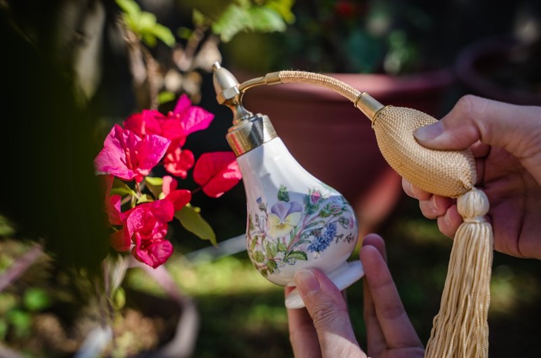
From the viewpoint of this photo, the terracotta pot at 345,133 is 97.6 cm away.
Measured in 3D, the distance from the flower cluster at 163,192 to the gold tassel at 465,286 is 18.4 cm.
A grasp on the flower cluster requires a jaw opening of about 9.2 cm.
The physical width of the porcelain perfume bottle comes out to 5.4 cm.
The length of the porcelain perfume bottle is about 15.7 cm.
Looking through the camera, the porcelain perfume bottle is about 48.7 cm away.
